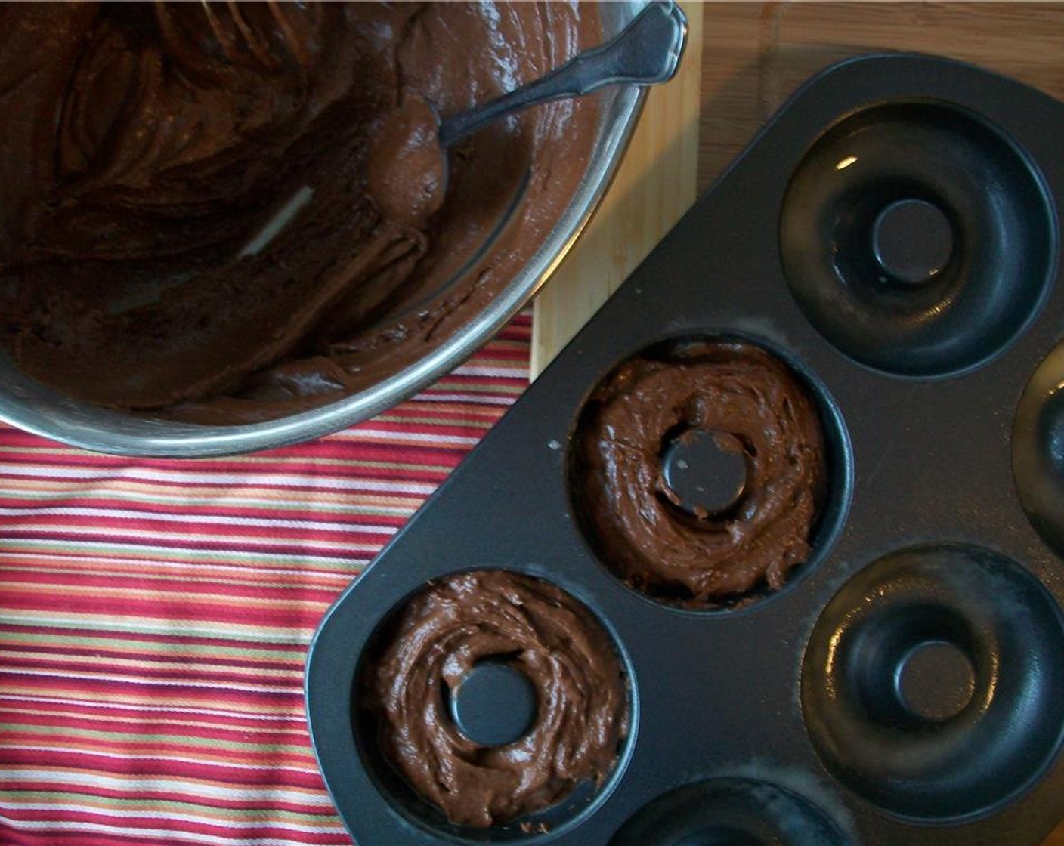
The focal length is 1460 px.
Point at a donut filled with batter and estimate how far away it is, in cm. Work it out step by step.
Pixel: (657, 510)
Endpoints: (690, 604), (709, 341)
Apparent size = √((709 - 690)² + (604 - 341)²) = 264 px
Real size ≈ 8.0 cm
Depth = focal length × real size / apparent size = 1460 × 8.0 / 264 = 44.2 cm
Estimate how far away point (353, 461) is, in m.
0.485
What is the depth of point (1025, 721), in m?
0.453
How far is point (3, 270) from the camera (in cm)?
41.3
